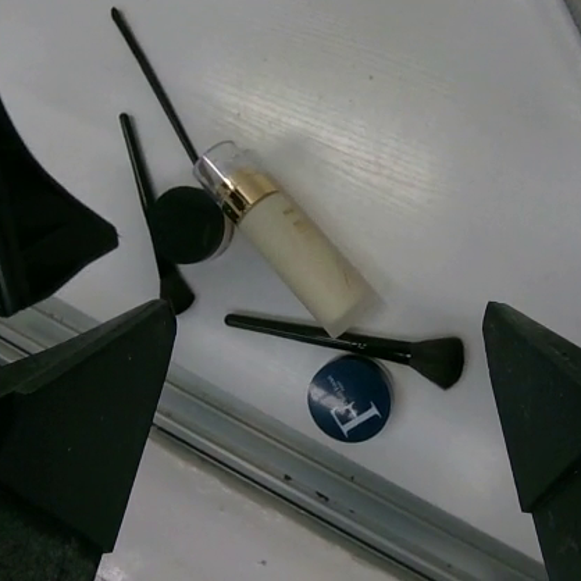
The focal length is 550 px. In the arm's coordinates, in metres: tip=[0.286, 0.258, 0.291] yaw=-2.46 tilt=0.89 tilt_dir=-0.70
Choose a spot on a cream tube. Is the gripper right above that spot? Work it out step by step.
Cream tube: pixel (321, 277)
Where the gripper would land: (428, 270)
Error right in the image ≈ -0.072 m
Error up in the image ≈ -0.005 m
Image right, in the arm's axes = (cos(yaw), sin(yaw)) = (cos(-2.46), sin(-2.46)) = (-0.777, -0.630)
Image up, in the arm's axes = (-sin(yaw), cos(yaw)) = (0.630, -0.777)
Move = error right * image right + error up * image up = -0.072 * (-0.777, -0.630) + (-0.005) * (0.630, -0.777) = (0.053, 0.049) m
Target = tip + move = (0.286, 0.258) + (0.053, 0.049) = (0.339, 0.307) m
Length of the move = sqrt(0.053^2 + 0.049^2) = 0.072 m
Lined up (within 0.02 m)? 0.072 >= 0.02, so no
